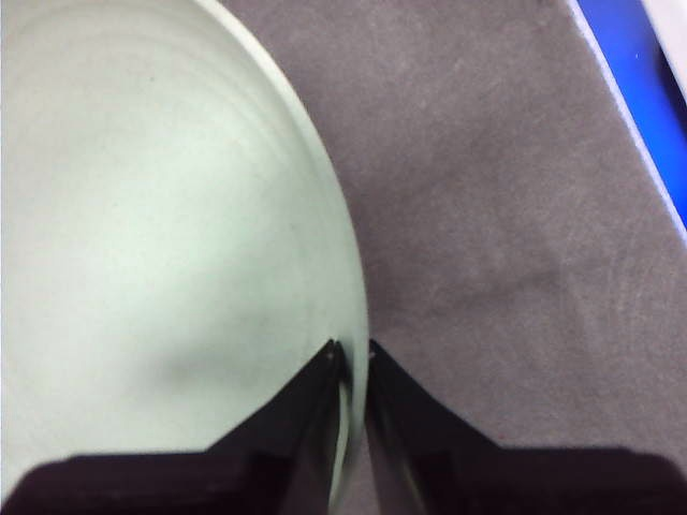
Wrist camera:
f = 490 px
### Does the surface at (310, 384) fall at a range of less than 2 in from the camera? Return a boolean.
False

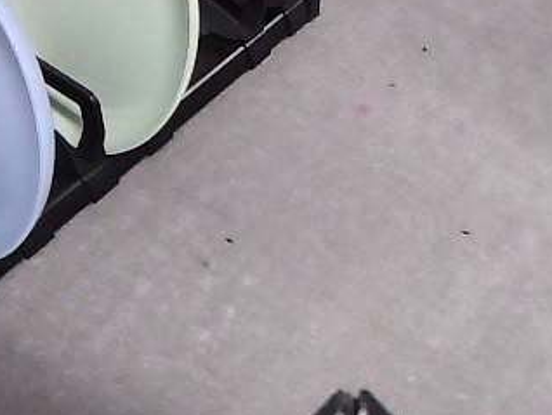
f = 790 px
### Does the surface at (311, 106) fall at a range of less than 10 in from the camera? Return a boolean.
False

